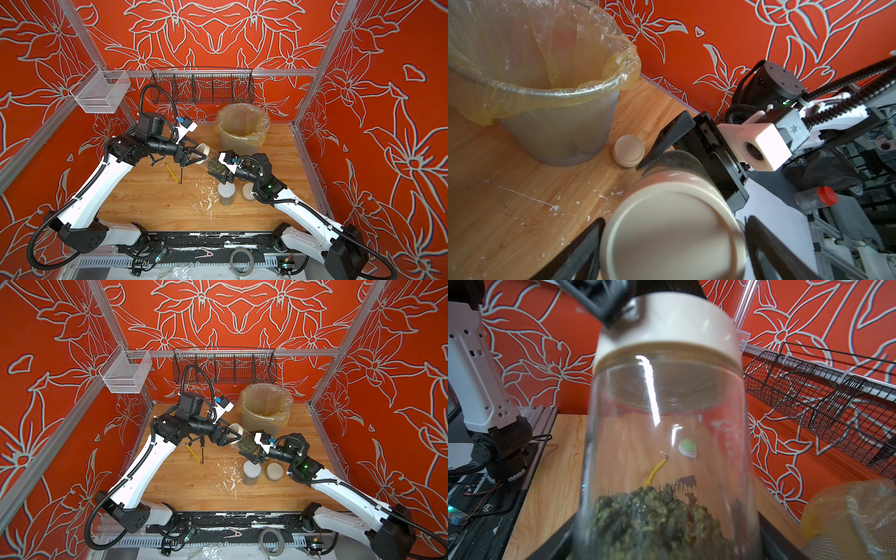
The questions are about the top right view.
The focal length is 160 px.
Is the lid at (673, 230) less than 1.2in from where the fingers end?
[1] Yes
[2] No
[1] Yes

